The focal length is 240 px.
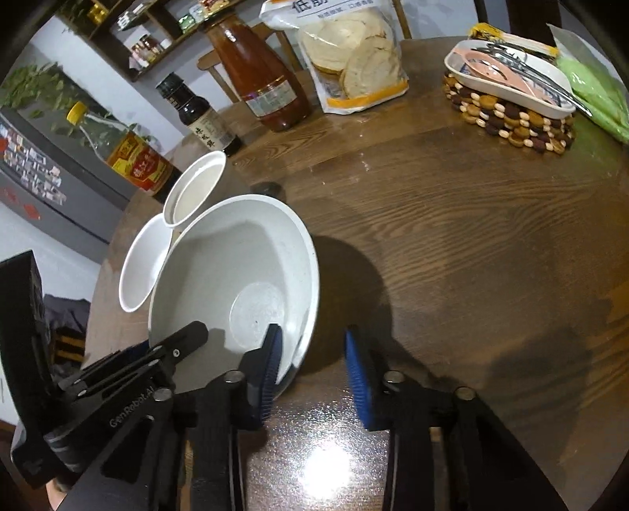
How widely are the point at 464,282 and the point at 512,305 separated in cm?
3.8

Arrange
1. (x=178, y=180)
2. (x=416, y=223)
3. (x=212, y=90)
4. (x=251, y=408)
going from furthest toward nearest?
(x=212, y=90) > (x=178, y=180) > (x=416, y=223) > (x=251, y=408)

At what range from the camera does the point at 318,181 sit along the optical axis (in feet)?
0.708

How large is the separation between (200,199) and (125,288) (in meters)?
0.143

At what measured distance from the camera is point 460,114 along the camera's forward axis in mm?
179

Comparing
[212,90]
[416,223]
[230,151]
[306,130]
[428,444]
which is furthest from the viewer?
[212,90]

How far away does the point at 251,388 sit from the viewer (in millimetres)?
74

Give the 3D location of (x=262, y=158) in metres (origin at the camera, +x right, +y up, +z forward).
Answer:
(-0.061, 0.134, 0.271)

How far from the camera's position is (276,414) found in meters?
0.147

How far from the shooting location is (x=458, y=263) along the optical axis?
0.137 meters

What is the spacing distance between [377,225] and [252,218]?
90 millimetres

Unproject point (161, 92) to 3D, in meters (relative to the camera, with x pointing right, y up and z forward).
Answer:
(-0.190, 0.222, 0.200)

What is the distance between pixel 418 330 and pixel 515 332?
65 millimetres

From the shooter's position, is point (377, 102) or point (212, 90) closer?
point (377, 102)

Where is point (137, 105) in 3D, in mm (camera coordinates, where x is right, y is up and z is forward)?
(-913, 854, 797)

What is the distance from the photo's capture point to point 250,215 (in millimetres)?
161

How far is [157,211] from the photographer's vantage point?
0.364 m

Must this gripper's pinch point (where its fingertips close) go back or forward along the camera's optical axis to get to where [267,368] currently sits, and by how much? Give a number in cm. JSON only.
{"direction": "back", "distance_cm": 4.4}

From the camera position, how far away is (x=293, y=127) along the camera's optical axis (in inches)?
10.84

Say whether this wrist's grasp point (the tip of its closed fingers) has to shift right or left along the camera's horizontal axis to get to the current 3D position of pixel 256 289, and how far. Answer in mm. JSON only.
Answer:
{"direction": "left", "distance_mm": 45}

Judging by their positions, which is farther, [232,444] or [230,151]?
[230,151]

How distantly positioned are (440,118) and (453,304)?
0.189 m

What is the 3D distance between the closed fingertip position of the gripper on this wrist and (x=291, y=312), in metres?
0.035

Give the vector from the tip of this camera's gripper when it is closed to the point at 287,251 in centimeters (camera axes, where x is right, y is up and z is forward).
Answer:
(-1.7, 4.8, 2.5)

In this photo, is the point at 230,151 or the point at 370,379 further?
the point at 230,151

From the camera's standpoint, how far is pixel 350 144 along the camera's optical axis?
0.718ft

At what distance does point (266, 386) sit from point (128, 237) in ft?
1.650
